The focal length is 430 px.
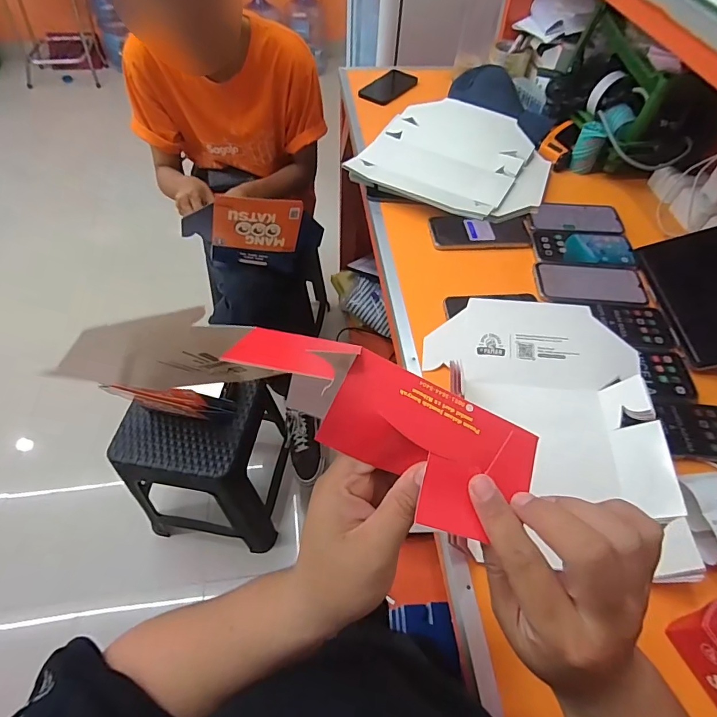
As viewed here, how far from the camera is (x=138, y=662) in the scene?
288mm

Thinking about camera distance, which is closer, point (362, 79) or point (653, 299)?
point (653, 299)

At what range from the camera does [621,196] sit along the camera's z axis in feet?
2.826

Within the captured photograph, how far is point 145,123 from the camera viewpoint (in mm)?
1006

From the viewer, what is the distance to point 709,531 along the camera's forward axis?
45.5 cm

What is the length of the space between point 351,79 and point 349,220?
1.550 feet

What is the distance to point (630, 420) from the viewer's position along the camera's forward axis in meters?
0.533

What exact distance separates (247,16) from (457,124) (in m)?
0.477

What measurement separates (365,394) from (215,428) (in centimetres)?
80.9

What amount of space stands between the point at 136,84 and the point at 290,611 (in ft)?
3.627

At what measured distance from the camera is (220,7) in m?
0.780

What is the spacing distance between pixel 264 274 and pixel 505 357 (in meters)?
0.594

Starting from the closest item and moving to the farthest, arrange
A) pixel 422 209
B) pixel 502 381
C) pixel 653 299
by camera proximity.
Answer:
pixel 502 381 < pixel 653 299 < pixel 422 209

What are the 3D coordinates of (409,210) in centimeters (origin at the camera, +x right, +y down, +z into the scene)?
(9.3, -27.0, 79.3)

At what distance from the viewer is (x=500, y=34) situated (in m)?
1.076

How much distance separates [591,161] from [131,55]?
3.193ft

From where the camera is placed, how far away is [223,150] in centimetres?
105.9

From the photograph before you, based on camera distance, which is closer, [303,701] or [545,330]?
[303,701]

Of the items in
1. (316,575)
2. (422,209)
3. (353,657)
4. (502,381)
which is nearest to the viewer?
(316,575)

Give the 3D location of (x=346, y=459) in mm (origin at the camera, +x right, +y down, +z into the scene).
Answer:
(-6, 54, 231)

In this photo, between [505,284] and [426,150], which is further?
[426,150]

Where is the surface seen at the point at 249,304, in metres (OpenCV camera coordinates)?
(-0.250, -0.123, 0.999)

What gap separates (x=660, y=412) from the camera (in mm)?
569
